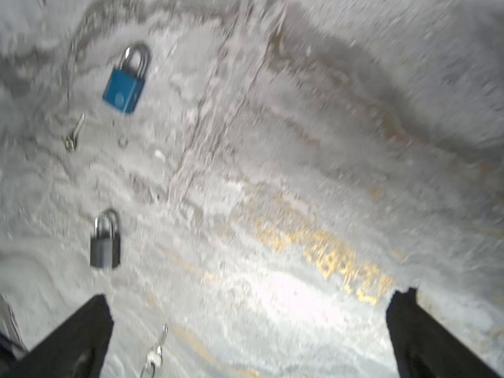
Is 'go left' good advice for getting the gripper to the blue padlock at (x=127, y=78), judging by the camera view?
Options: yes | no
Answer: yes
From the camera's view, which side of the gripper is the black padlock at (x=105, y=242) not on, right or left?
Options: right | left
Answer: right
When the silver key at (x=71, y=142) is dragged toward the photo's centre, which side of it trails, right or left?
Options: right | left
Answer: left
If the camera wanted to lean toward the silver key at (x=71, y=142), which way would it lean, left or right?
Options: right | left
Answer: left
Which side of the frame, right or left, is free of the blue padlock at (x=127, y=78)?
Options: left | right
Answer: right
